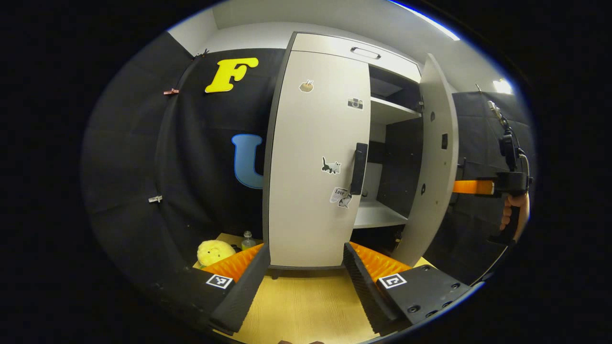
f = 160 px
The camera depth at the spot at (410, 219) is 446mm.
The spot at (180, 187) has a depth from the camera of 684mm.
Between the spot at (335, 213) and the spot at (202, 119), the one that lies farther from the camera is the spot at (202, 119).
The spot at (418, 231) appears at a camera distance of 389mm.
